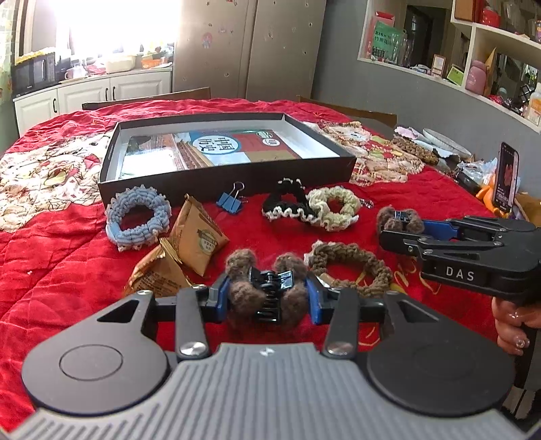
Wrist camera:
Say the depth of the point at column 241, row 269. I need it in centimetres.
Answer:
13.8
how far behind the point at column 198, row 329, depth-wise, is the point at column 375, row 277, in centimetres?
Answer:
12.1
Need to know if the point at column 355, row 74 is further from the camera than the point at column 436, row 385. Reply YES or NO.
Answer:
YES
